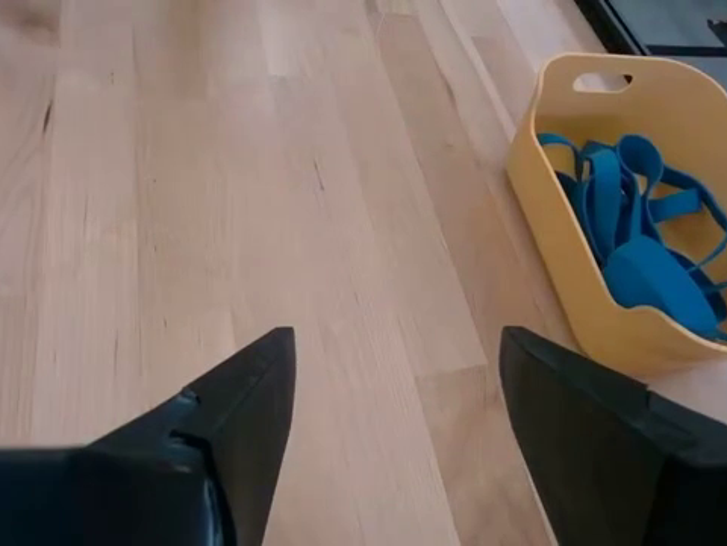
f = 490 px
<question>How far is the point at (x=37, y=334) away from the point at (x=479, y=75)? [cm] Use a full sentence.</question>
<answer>A straight line from the point at (x=37, y=334) to the point at (x=479, y=75) would be 37cm long.</answer>
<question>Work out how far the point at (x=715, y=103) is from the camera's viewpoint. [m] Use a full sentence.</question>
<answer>Measured from the camera, the point at (x=715, y=103) is 0.34m away.</answer>
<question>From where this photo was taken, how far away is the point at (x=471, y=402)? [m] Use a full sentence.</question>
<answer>Looking through the camera, the point at (x=471, y=402) is about 0.27m away.</answer>
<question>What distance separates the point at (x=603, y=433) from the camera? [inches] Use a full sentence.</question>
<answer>From the lens, the point at (x=603, y=433) is about 3in away.</answer>
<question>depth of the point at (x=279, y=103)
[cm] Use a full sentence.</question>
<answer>The z-distance from the camera to the point at (x=279, y=103) is 35cm.</answer>
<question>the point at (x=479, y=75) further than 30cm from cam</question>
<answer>yep</answer>
